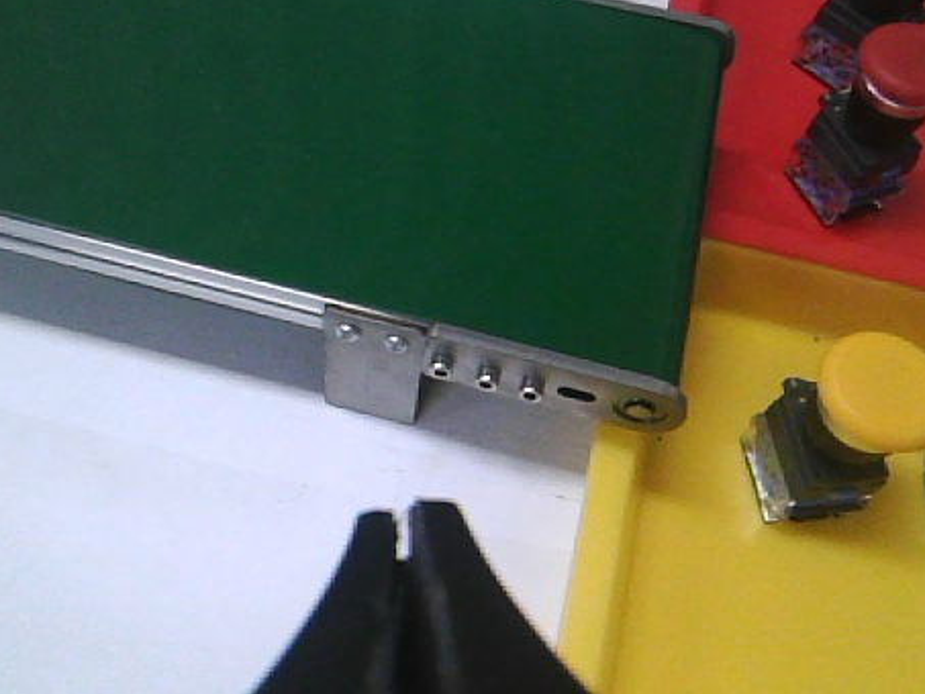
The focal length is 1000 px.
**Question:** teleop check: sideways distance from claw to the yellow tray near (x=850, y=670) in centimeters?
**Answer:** 13.8 right

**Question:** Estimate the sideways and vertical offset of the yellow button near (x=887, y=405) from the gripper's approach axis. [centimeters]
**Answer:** 13.3 right and 5.4 down

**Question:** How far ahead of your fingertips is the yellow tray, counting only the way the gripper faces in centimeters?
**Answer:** 16.4

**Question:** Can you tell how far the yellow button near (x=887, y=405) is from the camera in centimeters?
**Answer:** 28.6

